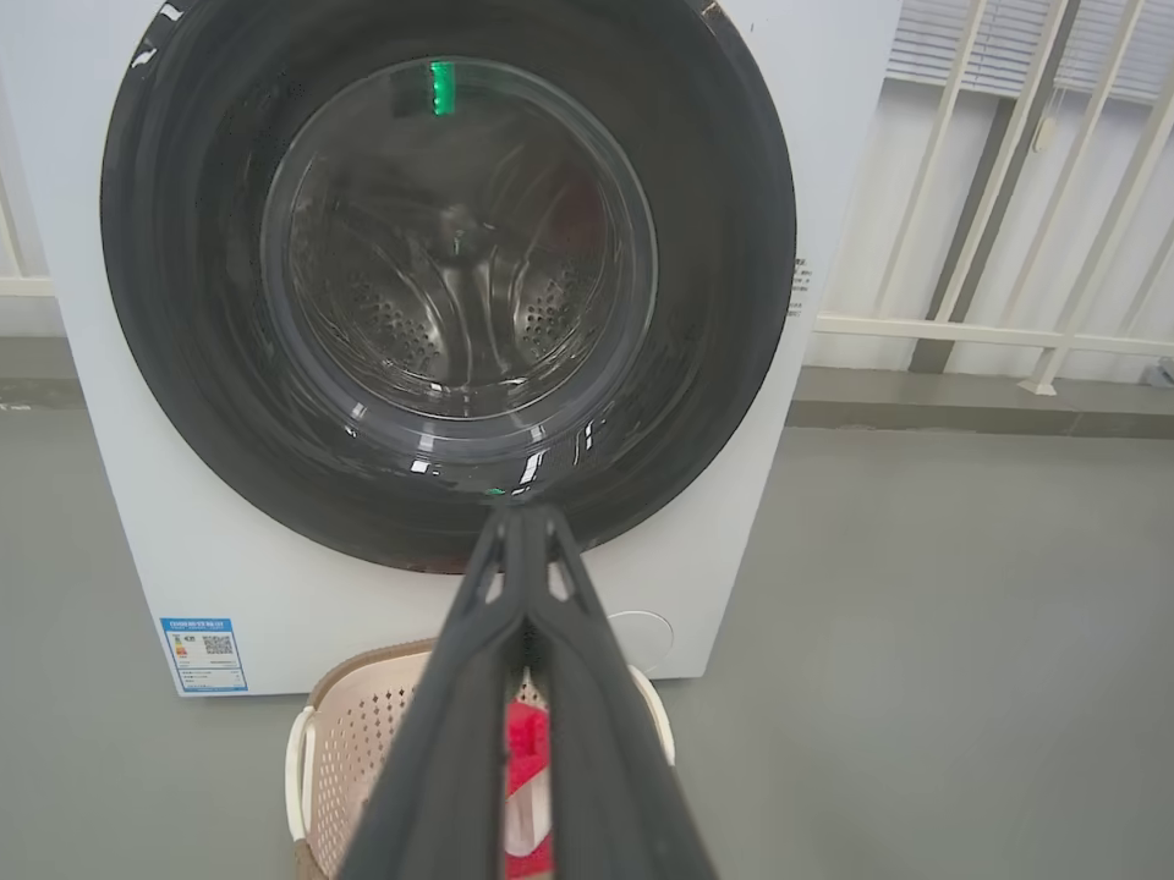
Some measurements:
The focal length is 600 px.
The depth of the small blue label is 22.5 inches.
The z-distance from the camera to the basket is 20.2 inches.
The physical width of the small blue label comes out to 2.6 inches.
